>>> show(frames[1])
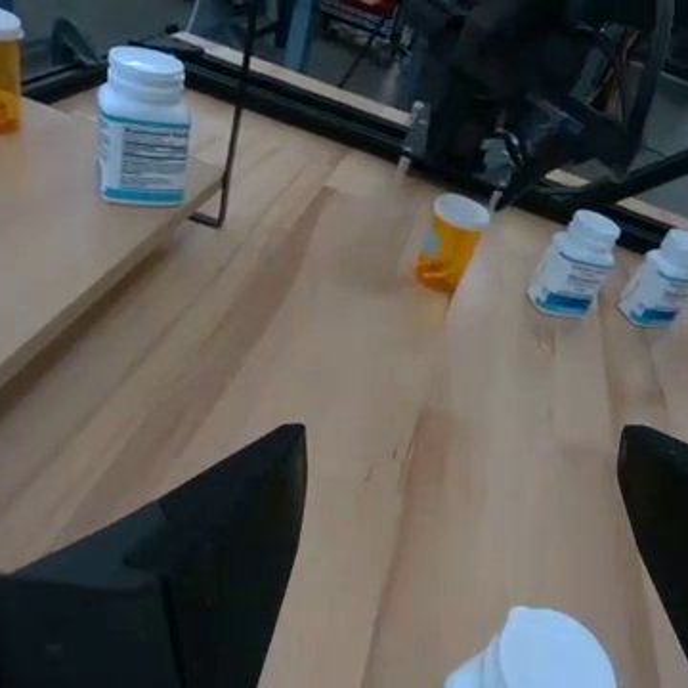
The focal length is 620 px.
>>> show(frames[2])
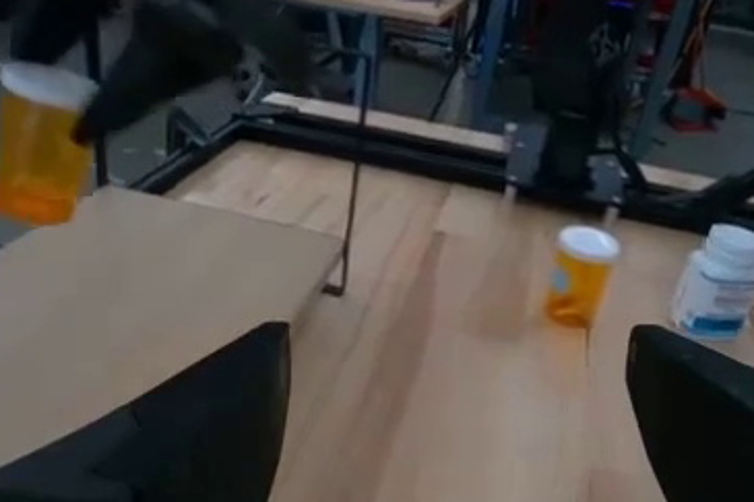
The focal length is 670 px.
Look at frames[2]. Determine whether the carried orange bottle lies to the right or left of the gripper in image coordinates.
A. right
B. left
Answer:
B
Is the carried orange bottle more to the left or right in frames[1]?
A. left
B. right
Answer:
B
